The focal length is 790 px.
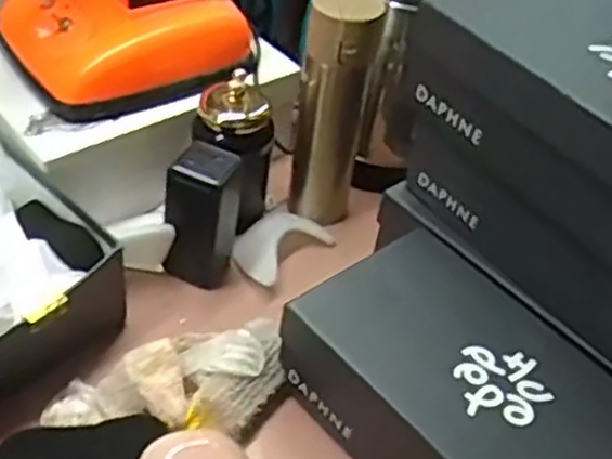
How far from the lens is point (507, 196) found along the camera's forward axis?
60.6 cm

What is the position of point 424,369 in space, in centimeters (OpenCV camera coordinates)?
(8.6, 10.3, 57.9)

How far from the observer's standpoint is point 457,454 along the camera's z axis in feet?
1.732

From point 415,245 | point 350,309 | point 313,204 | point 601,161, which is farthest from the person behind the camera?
point 313,204

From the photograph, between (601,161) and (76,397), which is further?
(76,397)

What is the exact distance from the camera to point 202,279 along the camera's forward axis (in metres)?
0.741

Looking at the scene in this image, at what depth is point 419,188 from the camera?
718 mm

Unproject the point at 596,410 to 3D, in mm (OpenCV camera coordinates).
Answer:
(209, 131, 575)

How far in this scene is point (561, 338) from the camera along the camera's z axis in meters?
0.614

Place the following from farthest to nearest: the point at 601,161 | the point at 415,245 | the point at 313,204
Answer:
the point at 313,204, the point at 415,245, the point at 601,161

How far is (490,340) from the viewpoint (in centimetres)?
60.7

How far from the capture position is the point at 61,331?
65.8 centimetres

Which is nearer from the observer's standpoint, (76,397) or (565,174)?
(565,174)

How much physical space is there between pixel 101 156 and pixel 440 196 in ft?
1.069

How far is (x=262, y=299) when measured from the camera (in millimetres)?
739

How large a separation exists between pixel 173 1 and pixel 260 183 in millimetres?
190

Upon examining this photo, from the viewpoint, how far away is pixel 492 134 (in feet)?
1.920

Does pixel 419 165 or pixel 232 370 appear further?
pixel 419 165

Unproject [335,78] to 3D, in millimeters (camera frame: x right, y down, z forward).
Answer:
(26, -134, 707)

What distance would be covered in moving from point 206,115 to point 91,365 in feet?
0.810

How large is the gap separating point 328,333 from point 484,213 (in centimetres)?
16.8

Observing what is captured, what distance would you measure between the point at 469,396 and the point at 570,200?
15.5 cm

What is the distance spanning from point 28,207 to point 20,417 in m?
0.188
